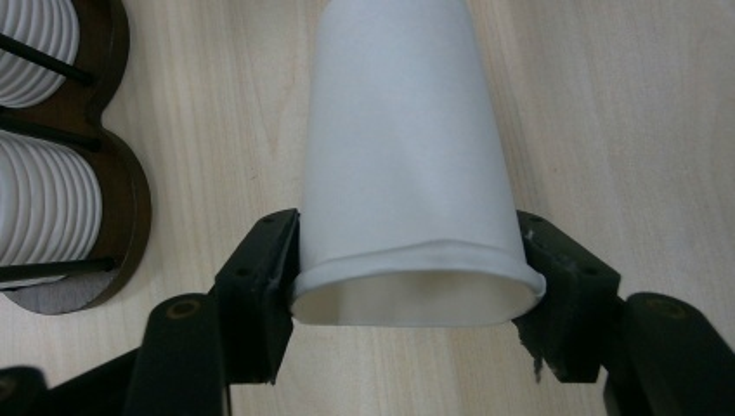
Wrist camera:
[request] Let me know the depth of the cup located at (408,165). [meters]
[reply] 0.068 meters
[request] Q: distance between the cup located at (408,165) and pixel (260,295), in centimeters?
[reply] 3.5 centimeters
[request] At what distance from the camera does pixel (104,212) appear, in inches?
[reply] 7.7 inches
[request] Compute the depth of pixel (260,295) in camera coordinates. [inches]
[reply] 2.7 inches
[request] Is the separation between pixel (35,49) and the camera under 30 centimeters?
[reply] yes
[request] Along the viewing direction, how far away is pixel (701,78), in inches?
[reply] 6.1 inches
